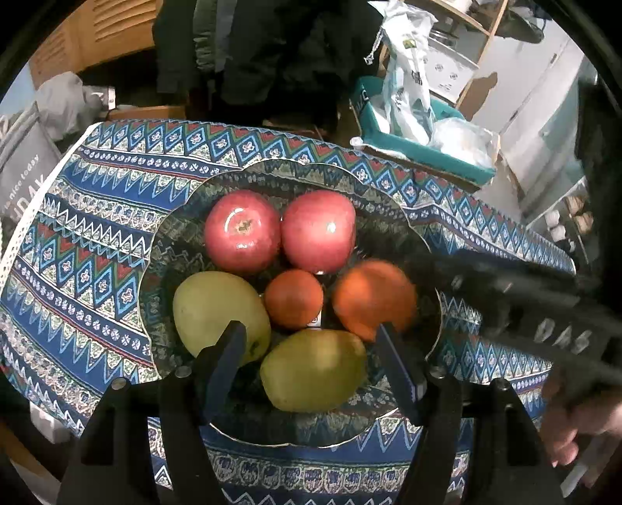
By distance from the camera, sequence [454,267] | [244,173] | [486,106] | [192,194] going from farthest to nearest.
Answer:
[486,106] > [244,173] > [192,194] > [454,267]

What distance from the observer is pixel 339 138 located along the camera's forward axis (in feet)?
1.770

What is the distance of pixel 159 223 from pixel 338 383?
9.26 inches

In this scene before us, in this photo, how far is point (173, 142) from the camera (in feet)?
0.823

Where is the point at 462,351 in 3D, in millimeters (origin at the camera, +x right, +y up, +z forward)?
(156, -92, 196)

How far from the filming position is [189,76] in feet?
1.149

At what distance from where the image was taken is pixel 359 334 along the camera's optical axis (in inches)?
6.93

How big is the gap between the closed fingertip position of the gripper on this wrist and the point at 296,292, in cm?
4.9

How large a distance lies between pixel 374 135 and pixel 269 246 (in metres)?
0.334

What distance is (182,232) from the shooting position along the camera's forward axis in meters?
0.190

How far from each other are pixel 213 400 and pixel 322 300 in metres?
0.127

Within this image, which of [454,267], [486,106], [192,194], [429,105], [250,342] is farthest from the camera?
[486,106]

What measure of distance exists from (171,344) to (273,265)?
0.111m

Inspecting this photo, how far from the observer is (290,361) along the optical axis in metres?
0.143

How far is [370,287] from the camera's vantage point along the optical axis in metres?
0.174

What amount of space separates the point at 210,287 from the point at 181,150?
21.1cm

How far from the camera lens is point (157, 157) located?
244 mm

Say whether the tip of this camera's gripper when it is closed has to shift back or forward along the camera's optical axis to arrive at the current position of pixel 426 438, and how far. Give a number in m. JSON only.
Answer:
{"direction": "back", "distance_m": 0.085}

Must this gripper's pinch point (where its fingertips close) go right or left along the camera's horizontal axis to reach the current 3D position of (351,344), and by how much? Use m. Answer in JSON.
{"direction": "right", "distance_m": 0.030}

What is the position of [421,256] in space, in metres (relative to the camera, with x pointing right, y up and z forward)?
(0.060, 0.003, 0.116)

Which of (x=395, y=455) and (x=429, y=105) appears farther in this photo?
(x=429, y=105)

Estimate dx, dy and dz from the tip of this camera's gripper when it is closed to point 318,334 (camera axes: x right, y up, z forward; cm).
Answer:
(0.7, -1.5, 2.9)

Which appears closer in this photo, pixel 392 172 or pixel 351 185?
pixel 351 185

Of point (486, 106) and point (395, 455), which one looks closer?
point (395, 455)

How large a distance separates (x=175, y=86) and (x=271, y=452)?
0.642 m

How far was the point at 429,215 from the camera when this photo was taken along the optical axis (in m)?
0.258

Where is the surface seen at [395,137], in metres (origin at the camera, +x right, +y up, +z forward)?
(0.157, 0.228, 0.373)
